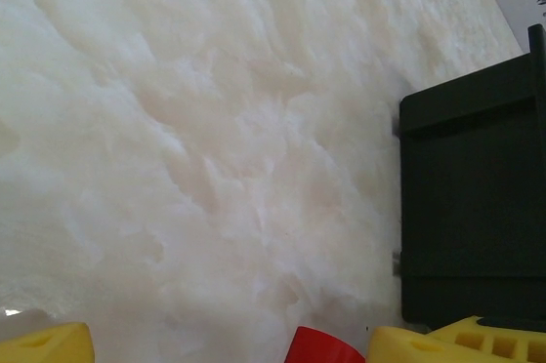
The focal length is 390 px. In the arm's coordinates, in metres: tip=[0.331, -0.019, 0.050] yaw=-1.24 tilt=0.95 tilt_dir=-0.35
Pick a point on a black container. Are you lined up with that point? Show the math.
Black container: pixel (473, 130)
Where the gripper would land if it went straight down: (152, 332)
Gap right in the image ≈ 0.167 m
Gap up in the image ≈ 0.101 m
Image right, in the arm's axes = (cos(yaw), sin(yaw)) = (cos(-1.24), sin(-1.24)) = (0.325, -0.946)
Image up, in the arm's axes = (-sin(yaw), cos(yaw)) = (0.946, 0.325)
Move = gap right × image right + gap up × image up = 0.167 × (0.325, -0.946) + 0.101 × (0.946, 0.325) = (0.150, -0.125) m
Goal = tip + move = (0.331, -0.019) + (0.150, -0.125) = (0.481, -0.144) m
Length of the move = √(0.150² + (-0.125)²) = 0.195 m
Lined up (within 0.02 m)? 0.195 ≥ 0.02, so no
